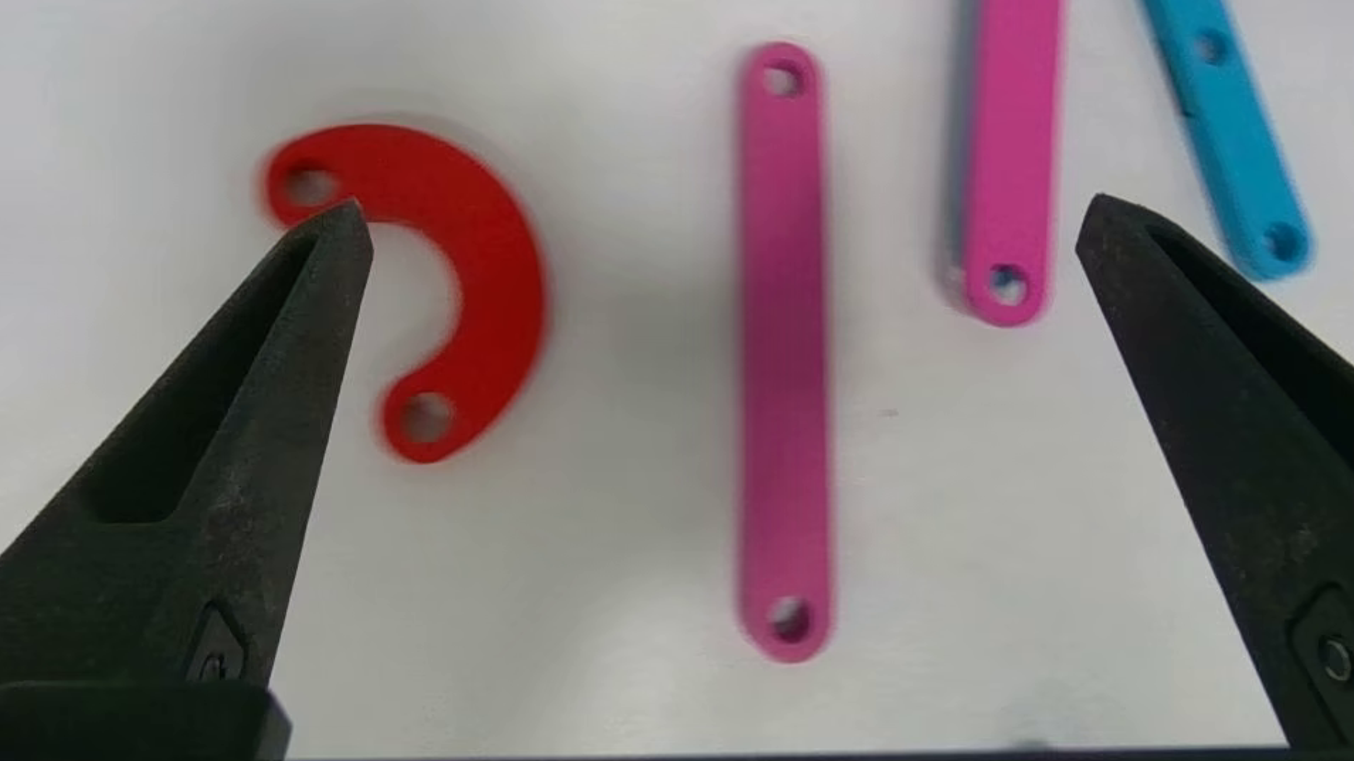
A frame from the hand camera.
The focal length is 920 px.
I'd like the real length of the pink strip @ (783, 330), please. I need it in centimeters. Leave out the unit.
12.8
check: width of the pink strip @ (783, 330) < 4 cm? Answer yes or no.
yes
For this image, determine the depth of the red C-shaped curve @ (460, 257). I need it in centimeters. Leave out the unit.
18.3
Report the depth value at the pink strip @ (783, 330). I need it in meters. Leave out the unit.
0.190
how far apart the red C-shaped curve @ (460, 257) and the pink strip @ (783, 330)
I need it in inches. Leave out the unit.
2.7
